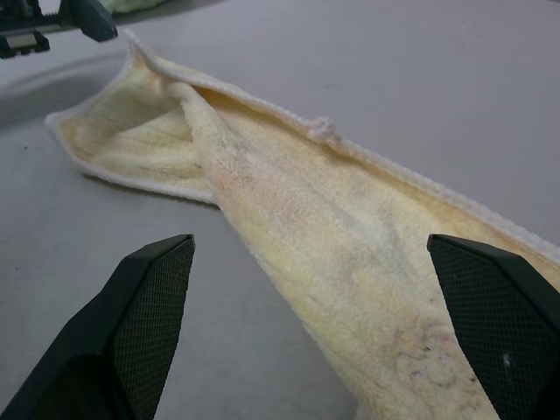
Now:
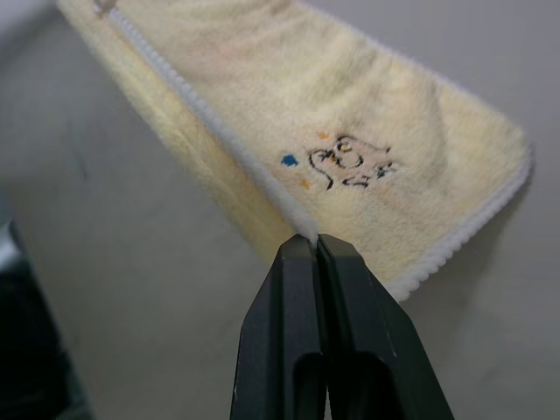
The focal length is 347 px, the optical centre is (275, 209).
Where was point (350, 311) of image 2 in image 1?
on the gripper
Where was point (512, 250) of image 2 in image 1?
out of view
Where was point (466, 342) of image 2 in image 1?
out of view
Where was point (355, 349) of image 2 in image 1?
on the gripper
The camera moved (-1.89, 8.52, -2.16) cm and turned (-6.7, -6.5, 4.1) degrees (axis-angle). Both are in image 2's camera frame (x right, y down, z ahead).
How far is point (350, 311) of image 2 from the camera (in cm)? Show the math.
In image 1: it moves with the camera, so can't triangulate
Estimated depth ≈ 6.5 cm
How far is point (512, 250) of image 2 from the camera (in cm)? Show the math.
In image 1: out of view, so can't triangulate
Estimated depth ≈ 15.9 cm
